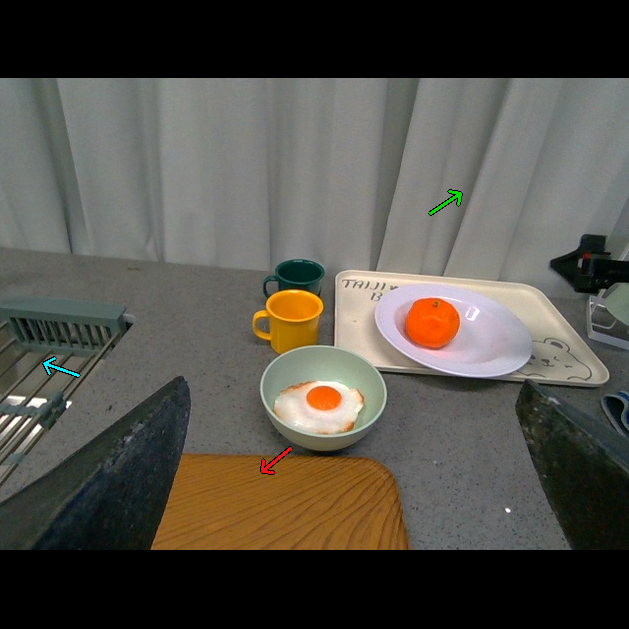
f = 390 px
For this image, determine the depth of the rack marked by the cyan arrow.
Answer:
around 60.8 cm
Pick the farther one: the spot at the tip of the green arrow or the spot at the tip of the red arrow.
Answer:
the spot at the tip of the green arrow
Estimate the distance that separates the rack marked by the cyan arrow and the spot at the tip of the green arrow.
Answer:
around 72.6 cm
